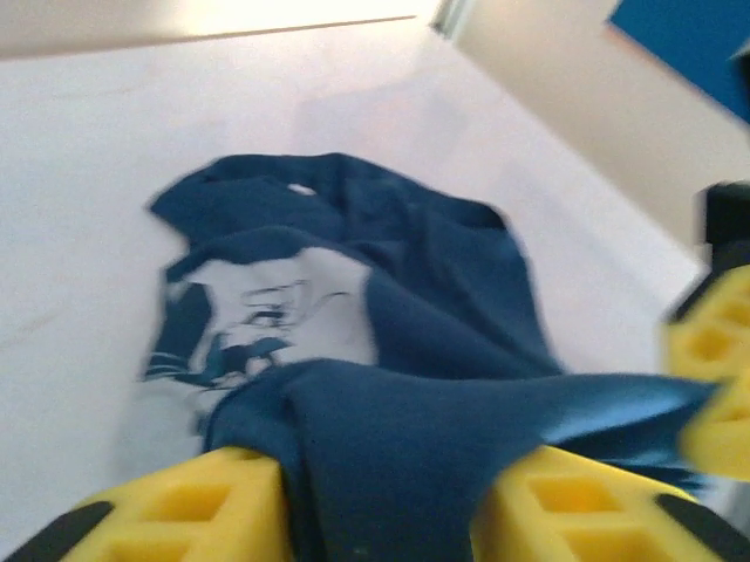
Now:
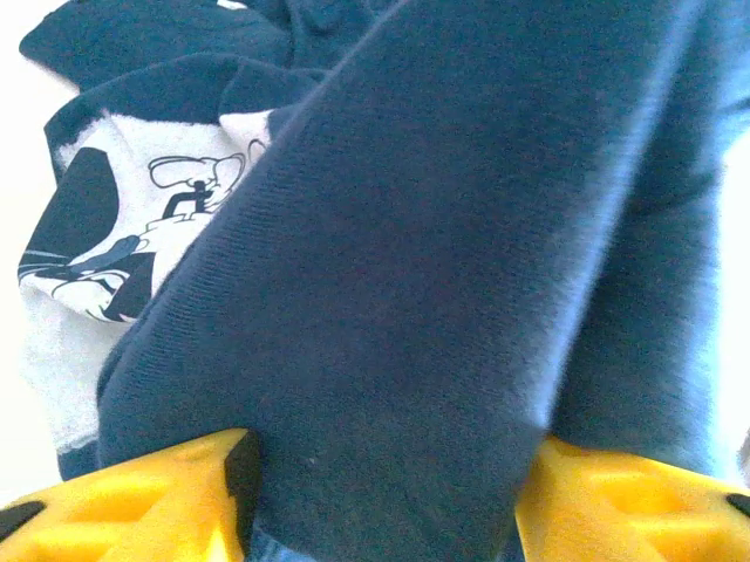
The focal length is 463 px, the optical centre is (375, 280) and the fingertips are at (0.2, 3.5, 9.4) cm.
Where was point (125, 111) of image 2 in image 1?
[227, 259]
